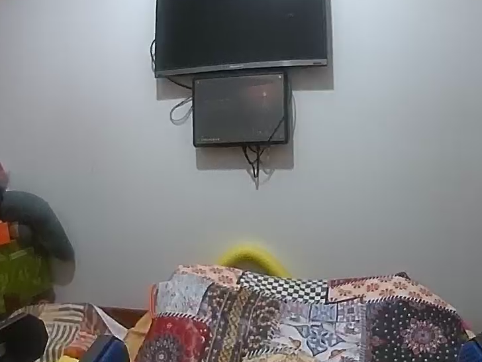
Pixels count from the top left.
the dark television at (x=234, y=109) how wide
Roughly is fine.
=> 0.4 m
